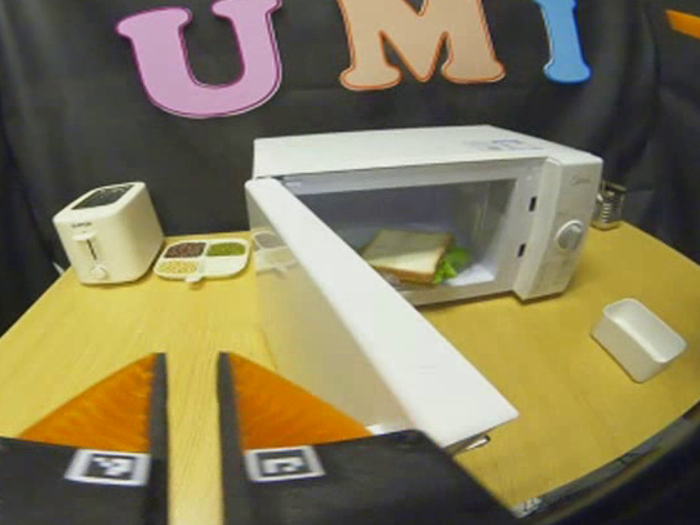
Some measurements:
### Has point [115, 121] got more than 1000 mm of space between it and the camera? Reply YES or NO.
NO

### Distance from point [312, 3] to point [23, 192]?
about 775 mm

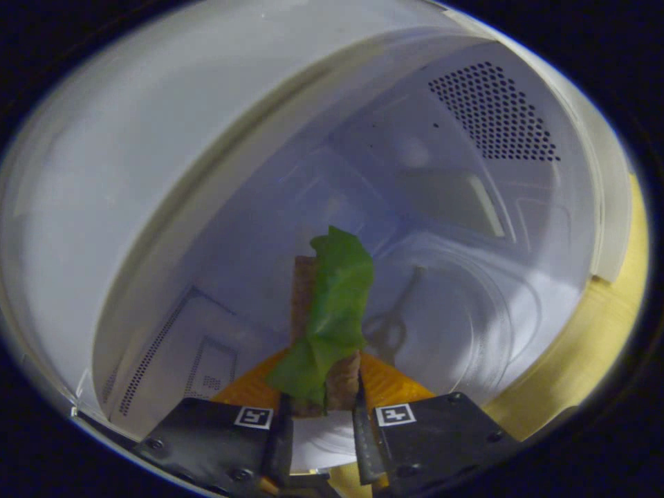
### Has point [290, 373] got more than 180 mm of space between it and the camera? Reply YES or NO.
NO

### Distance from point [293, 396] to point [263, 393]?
about 14 mm

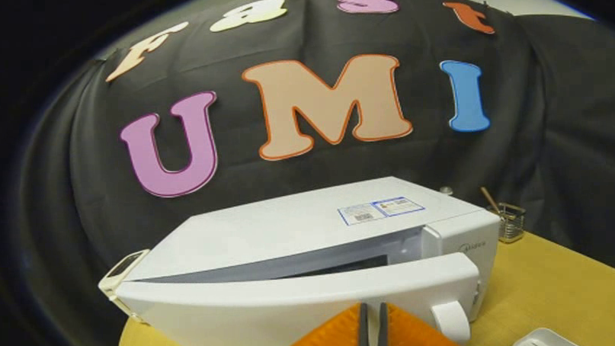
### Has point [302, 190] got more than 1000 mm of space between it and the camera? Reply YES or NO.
NO

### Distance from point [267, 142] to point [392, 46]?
about 432 mm

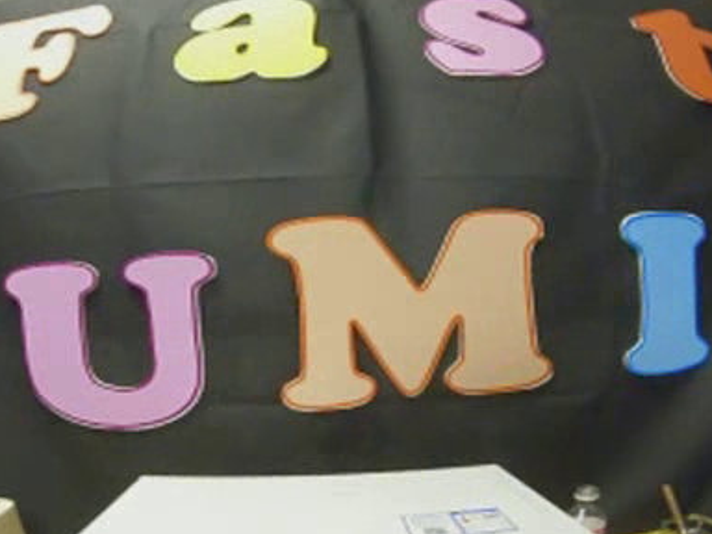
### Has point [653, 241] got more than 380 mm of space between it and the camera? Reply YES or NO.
YES

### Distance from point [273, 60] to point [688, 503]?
about 999 mm

